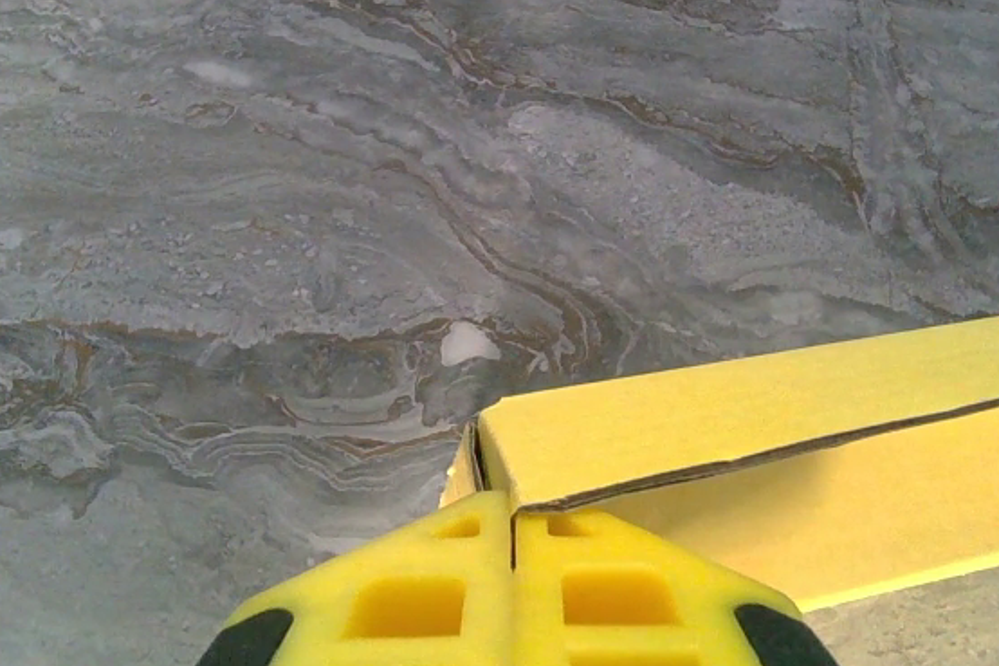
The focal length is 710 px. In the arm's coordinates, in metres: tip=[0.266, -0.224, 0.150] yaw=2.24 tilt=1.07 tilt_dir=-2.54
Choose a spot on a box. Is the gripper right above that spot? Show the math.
Box: pixel (855, 470)
Spot straight below the gripper: (446, 663)
Gap right in the picture ≈ 0.054 m
Gap up in the picture ≈ 0.012 m
Picture right, in the arm's axes = (cos(yaw), sin(yaw)) = (cos(2.24), sin(2.24)) = (-0.620, 0.784)
Picture up, in the arm's axes = (-sin(yaw), cos(yaw)) = (-0.784, -0.620)
Move = gap right × picture right + gap up × picture up = 0.054 × (-0.620, 0.784) + 0.012 × (-0.784, -0.620) = (-0.043, 0.035) m
New position = tip + move = (0.266, -0.224) + (-0.043, 0.035) = (0.223, -0.189) m
Distance to move = √((-0.043)² + 0.035²) = 0.055 m
Lined up (within 0.02 m)? 0.055 ≥ 0.02, so no
